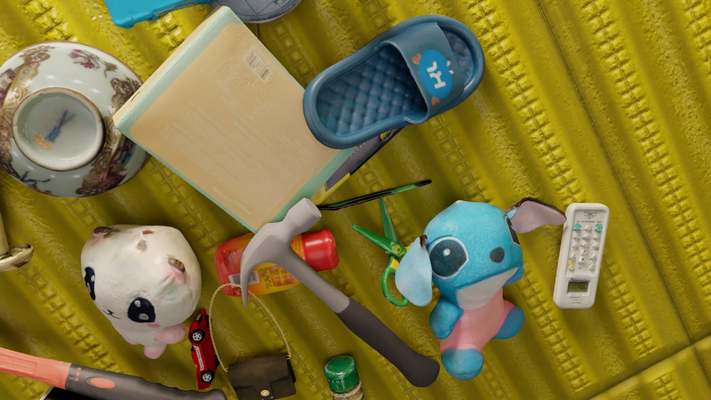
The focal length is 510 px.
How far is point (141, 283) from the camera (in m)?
0.509
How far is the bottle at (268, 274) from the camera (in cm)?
57.9
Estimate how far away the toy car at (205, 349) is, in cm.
60.9
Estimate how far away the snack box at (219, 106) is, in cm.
49.9
